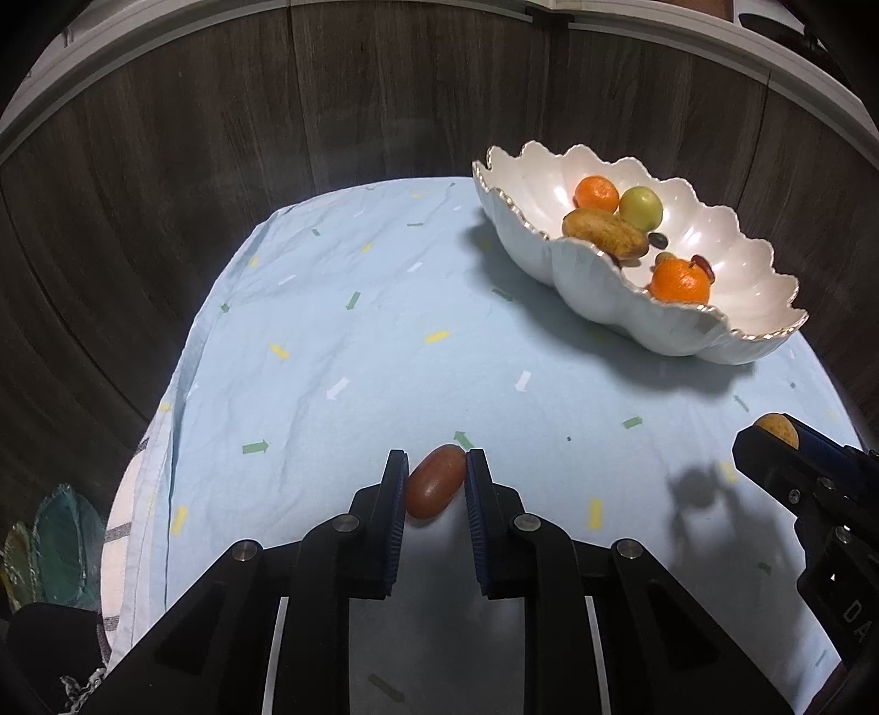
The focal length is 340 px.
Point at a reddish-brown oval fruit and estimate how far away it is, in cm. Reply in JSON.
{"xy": [434, 488], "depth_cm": 11.0}
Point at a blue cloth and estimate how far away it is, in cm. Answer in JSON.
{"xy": [341, 330], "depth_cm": 19.5}
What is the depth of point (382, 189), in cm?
34.1
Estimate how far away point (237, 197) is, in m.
0.32
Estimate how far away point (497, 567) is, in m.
0.07
